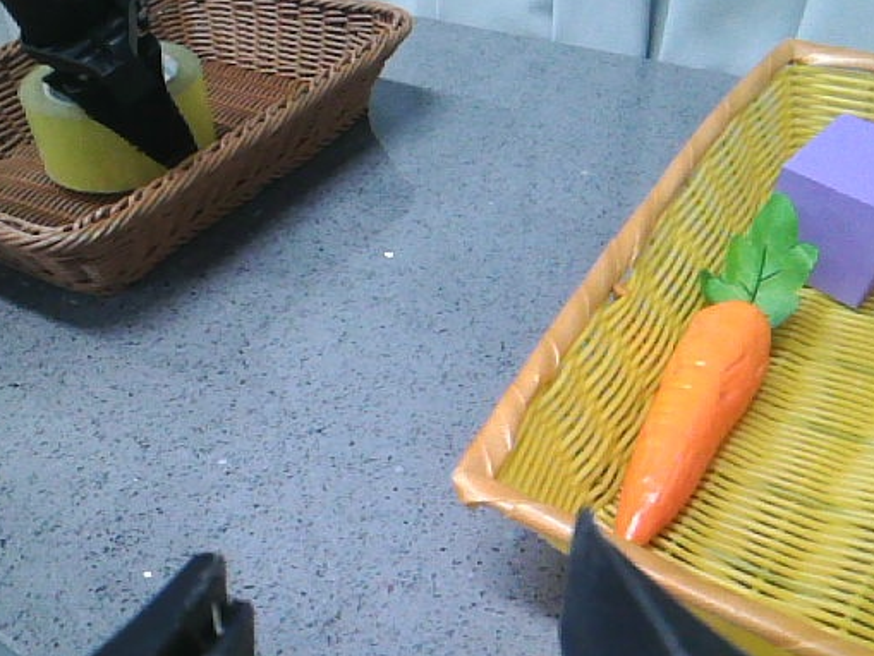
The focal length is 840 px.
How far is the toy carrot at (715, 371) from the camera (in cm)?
34.3
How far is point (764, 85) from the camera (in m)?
0.48
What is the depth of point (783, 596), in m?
0.31
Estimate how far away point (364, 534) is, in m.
0.35
